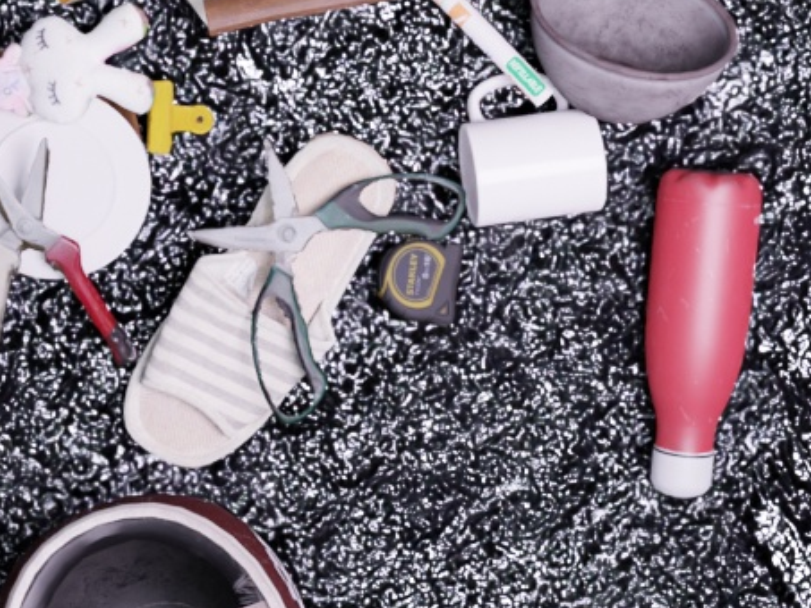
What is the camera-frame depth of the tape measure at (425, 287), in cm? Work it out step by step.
Edge pixels: (420, 238), (420, 321)
Real size across the view ≈ 6.1 cm
Size in the image = 321 - 238 = 83 px
Focal length ≈ 1640 px
Distance = focal length * real size / size in the image = 1640 * 6.1 / 83 = 120.5 cm
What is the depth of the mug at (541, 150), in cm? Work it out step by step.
Edge pixels: (503, 74), (503, 224)
Real size across the view ≈ 10.7 cm
Size in the image = 224 - 74 = 150 px
Distance = focal length * real size / size in the image = 1640 * 10.7 / 150 = 117.0 cm
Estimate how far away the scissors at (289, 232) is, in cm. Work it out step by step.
Edge pixels: (272, 149), (273, 419)
Real size across the view ≈ 19.1 cm
Size in the image = sqrt((273 - 272)^2 + (419 - 149)^2) = 270 px
Distance = focal length * real size / size in the image = 1640 * 19.1 / 270 = 116.0 cm
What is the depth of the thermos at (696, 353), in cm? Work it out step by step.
Edge pixels: (711, 171), (682, 498)
Real size across the view ≈ 23.9 cm
Size in the image = sqrt((711 - 682)^2 + (498 - 171)^2) = 328 px
Distance = focal length * real size / size in the image = 1640 * 23.9 / 328 = 119.5 cm
